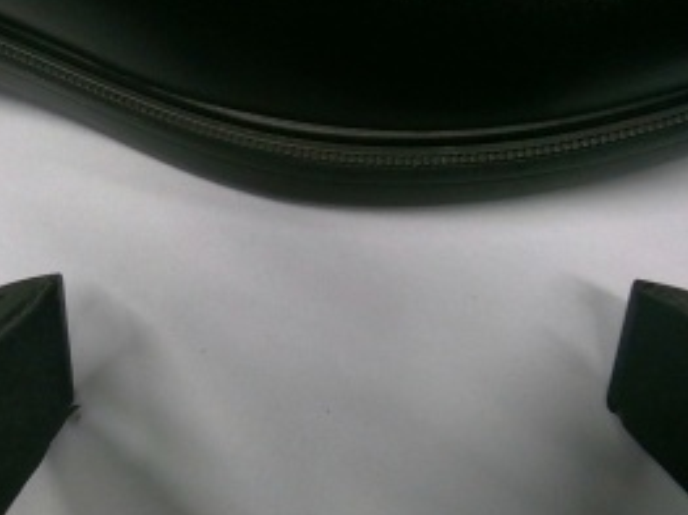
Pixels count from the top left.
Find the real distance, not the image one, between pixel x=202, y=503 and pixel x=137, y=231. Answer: 6.6 cm
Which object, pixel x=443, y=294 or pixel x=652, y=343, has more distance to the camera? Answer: pixel x=443, y=294
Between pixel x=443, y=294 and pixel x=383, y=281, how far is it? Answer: 1.5 cm
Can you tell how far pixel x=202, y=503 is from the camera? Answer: 12.0 cm
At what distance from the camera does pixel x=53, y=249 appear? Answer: 13.5 cm
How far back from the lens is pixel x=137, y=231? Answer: 13.8 cm
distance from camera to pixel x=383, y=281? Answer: 14.0 cm
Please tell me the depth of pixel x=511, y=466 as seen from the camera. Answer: 12.9 cm
